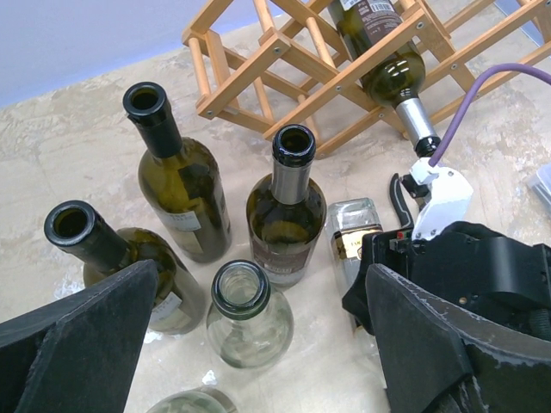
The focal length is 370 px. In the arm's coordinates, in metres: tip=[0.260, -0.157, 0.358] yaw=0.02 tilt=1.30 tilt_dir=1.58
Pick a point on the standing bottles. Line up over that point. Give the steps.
Standing bottles: at (286, 215)
Going straight down, the gripper lands at: (262, 298)
Offset right in the picture ~ 0.016 m
Offset up in the picture ~ 0.089 m
Picture right, in the arm's axes = (cos(yaw), sin(yaw)) = (cos(0.02), sin(0.02)) = (1.000, 0.020)
Picture up, in the arm's axes = (-sin(yaw), cos(yaw)) = (-0.020, 1.000)
Move = offset right * picture right + offset up * picture up = 0.016 * (1.000, 0.020) + 0.089 * (-0.020, 1.000) = (0.014, 0.089) m
Goal = tip + move = (0.260, -0.157) + (0.014, 0.089) = (0.274, -0.068) m
Distance to move = sqrt(0.014**2 + 0.089**2) = 0.090 m
Lined up to begin with (within 0.02 m)? 0.090 >= 0.02, so no
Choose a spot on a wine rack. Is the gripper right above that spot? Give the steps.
Wine rack: at (245, 78)
Going straight down, the gripper lands at: (262, 298)
Offset right in the picture ~ -0.024 m
Offset up in the picture ~ 0.243 m
Picture right, in the arm's axes = (cos(yaw), sin(yaw)) = (cos(0.02), sin(0.02)) = (1.000, 0.020)
Picture up, in the arm's axes = (-sin(yaw), cos(yaw)) = (-0.020, 1.000)
Move = offset right * picture right + offset up * picture up = -0.024 * (1.000, 0.020) + 0.243 * (-0.020, 1.000) = (-0.029, 0.243) m
Goal = tip + move = (0.260, -0.157) + (-0.029, 0.243) = (0.231, 0.086) m
Distance to move = sqrt((-0.029)**2 + 0.243**2) = 0.245 m
Lined up (within 0.02 m)? 0.245 >= 0.02, so no
